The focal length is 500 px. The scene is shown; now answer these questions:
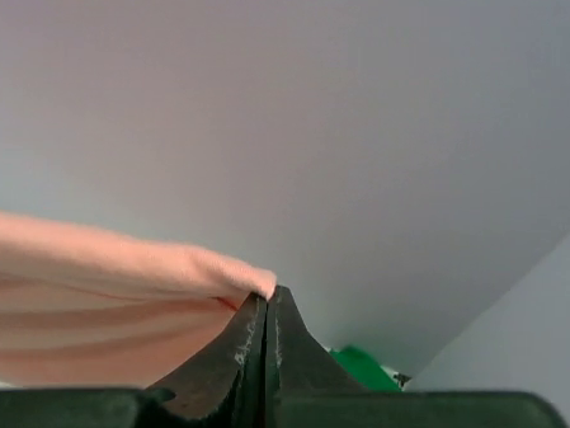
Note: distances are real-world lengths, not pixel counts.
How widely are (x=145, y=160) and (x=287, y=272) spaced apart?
247mm

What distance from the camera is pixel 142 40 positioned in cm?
51.3

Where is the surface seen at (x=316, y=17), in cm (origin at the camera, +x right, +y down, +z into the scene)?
(3.0, -18.4, 47.6)

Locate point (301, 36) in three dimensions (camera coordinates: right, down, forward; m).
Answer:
(0.016, -0.171, 0.489)

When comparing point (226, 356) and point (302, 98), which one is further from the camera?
point (302, 98)

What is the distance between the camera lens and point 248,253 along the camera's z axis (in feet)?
2.28

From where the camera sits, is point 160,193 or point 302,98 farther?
point 160,193

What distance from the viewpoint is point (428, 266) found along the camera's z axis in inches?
25.59

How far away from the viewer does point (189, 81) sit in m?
0.54

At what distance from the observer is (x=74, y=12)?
0.50 meters

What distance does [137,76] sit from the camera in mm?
540

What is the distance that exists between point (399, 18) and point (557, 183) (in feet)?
0.83

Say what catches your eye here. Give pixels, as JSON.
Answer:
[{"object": "cloth", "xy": [46, 295]}]

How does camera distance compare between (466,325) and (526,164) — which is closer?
(526,164)

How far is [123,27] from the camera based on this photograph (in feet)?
1.66

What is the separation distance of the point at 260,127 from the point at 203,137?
0.07 m

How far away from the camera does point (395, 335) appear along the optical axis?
760mm

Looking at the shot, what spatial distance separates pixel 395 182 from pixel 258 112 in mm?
174
